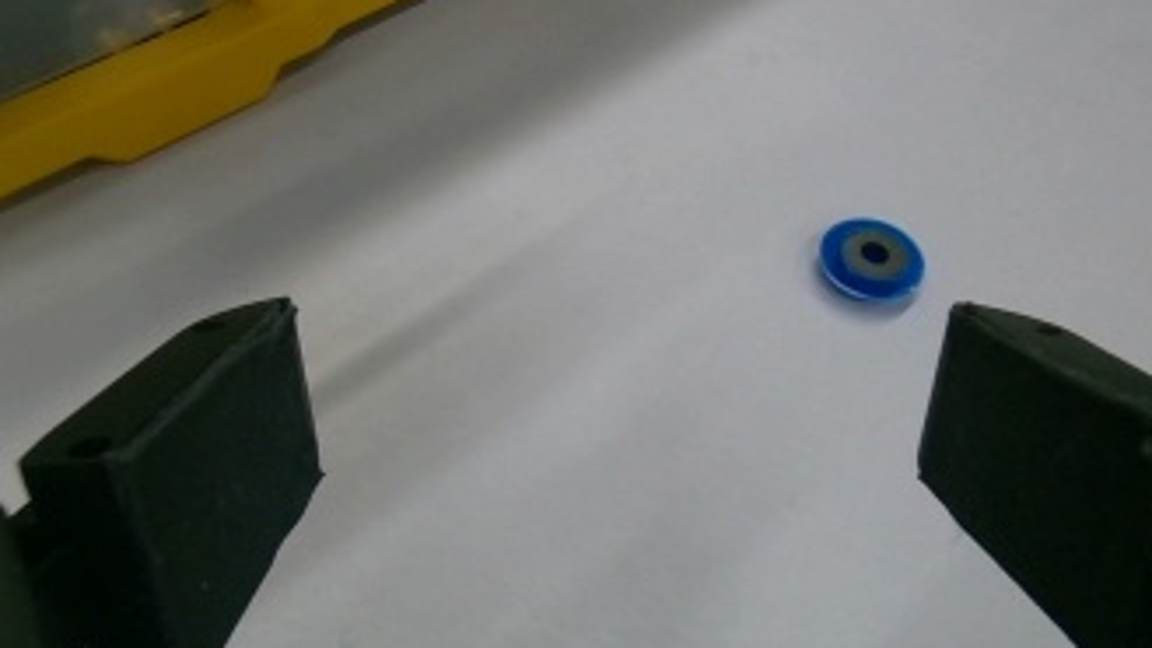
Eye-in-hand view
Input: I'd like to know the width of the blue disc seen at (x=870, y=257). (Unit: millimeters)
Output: 29 millimeters
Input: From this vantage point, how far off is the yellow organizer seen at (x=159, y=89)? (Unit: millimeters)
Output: 225 millimeters
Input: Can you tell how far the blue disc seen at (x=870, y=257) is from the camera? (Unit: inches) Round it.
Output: 9 inches
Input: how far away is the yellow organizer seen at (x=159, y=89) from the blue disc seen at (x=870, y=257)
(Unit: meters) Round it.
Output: 0.22 meters
